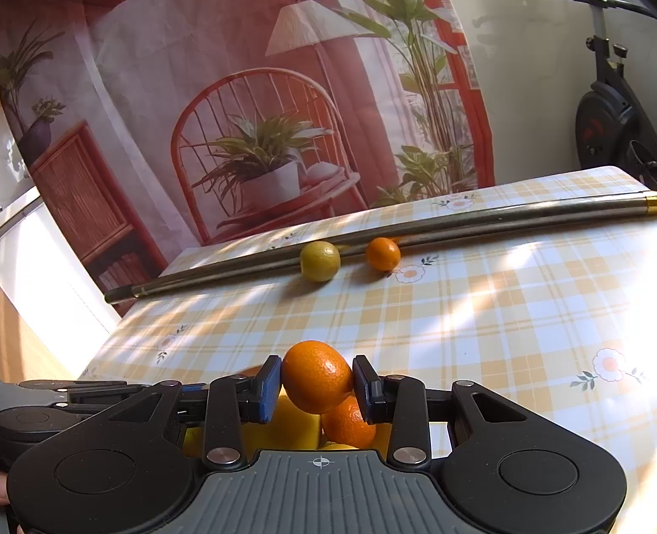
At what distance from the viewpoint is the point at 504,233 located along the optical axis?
323mm

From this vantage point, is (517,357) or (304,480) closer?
(304,480)

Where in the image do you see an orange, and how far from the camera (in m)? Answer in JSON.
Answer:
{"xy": [316, 376], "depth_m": 0.125}

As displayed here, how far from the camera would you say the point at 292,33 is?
0.590m

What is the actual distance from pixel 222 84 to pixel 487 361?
709 mm

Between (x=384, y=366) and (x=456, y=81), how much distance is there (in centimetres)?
88.8

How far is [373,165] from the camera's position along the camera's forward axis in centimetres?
81.5

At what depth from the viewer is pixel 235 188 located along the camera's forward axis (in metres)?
0.711

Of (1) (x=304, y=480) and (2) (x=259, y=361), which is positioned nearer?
(1) (x=304, y=480)

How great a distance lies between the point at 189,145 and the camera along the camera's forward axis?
0.630 metres

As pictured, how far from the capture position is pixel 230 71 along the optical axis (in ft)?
1.927

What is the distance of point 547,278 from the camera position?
24.6cm

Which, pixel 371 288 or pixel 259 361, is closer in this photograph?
pixel 259 361

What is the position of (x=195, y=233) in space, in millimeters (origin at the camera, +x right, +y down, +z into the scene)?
(-325, -86, 729)

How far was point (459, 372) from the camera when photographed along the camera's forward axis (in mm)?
211

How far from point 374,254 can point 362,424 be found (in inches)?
7.84

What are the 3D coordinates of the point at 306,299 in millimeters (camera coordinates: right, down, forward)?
(-25, 37, 357)

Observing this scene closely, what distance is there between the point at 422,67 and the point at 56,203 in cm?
100.7
